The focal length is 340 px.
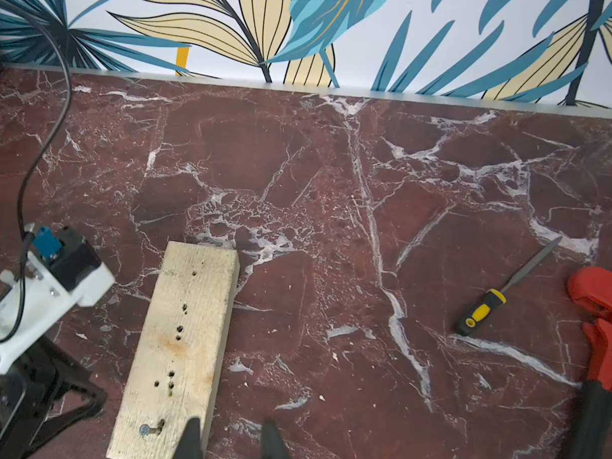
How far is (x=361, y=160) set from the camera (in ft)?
1.62

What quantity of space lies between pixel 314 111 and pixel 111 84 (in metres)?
0.35

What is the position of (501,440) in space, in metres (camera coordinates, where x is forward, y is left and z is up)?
(0.346, -0.168, -0.177)

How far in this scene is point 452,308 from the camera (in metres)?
0.40

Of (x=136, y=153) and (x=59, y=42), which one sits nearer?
(x=136, y=153)

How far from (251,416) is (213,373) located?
6.1 cm

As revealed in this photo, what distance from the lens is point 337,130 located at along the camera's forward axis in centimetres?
51.8

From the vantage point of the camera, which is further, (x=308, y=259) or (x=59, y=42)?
(x=59, y=42)

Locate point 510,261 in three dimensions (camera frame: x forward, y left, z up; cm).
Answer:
(43.9, -21.8, -3.4)

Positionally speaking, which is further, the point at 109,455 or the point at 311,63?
the point at 311,63

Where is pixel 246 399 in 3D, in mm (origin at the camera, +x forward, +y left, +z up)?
(329, 60, -159)

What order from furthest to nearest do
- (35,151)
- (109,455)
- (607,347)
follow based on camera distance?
1. (35,151)
2. (607,347)
3. (109,455)

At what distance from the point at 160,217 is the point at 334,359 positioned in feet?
0.87

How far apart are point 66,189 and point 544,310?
592mm

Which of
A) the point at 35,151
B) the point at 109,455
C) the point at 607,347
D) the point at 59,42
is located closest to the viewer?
the point at 109,455

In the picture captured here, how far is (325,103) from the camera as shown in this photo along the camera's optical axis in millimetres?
542

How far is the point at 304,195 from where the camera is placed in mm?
457

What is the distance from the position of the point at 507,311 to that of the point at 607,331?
7.5 centimetres

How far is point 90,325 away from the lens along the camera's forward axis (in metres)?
0.34

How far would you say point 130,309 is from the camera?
354 mm

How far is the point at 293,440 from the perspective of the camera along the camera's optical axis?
31.8cm

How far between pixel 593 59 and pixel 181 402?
644mm

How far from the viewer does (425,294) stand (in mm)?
407
